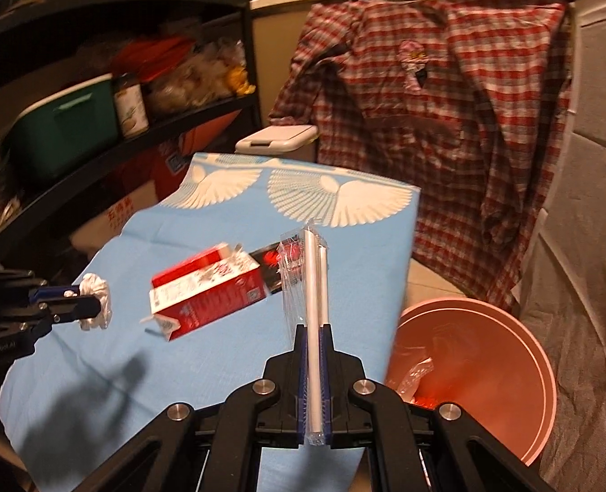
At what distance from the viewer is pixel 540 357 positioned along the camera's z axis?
0.747ft

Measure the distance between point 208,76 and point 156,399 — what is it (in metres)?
0.906

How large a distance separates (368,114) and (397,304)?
63.0 centimetres

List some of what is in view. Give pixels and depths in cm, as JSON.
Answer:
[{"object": "desk", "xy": [205, 377], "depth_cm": 21.4}, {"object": "wrapped straw", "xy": [313, 295], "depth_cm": 11.5}, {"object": "pink bin", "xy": [533, 377], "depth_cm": 22.8}]

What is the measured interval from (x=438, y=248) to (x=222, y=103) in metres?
0.756

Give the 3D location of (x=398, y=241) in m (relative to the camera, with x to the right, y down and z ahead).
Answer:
(0.127, -0.007, 0.352)

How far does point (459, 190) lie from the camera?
23.47 inches

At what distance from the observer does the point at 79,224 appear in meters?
0.440

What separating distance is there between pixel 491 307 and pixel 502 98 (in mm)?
372

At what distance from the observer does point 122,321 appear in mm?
272

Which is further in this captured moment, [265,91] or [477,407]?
[265,91]

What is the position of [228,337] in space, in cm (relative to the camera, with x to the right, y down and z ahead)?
(-7.3, 8.7, 25.0)

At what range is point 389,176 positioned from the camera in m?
0.809

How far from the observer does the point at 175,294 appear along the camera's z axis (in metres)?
0.249

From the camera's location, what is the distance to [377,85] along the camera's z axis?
0.650 meters

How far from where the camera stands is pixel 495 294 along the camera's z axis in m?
0.514

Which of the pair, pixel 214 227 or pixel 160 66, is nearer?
pixel 214 227

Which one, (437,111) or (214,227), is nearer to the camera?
(214,227)
